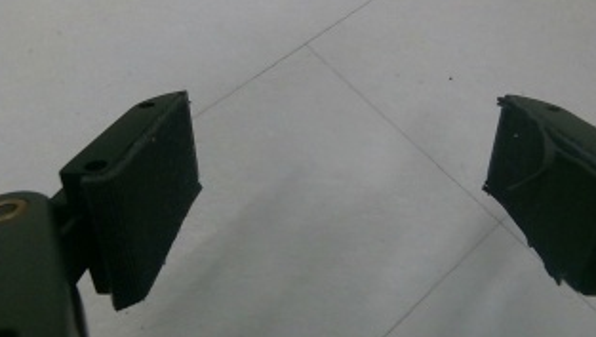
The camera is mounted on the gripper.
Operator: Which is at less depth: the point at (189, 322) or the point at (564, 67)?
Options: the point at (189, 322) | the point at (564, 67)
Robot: the point at (189, 322)
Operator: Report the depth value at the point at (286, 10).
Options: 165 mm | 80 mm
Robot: 165 mm
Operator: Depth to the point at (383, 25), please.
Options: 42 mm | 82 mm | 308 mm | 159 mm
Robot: 159 mm
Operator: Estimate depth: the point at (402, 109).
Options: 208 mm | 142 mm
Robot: 142 mm
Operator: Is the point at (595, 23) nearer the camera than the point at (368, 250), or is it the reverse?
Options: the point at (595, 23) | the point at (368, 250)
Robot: the point at (368, 250)
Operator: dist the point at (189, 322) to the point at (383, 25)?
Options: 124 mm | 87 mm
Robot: 124 mm
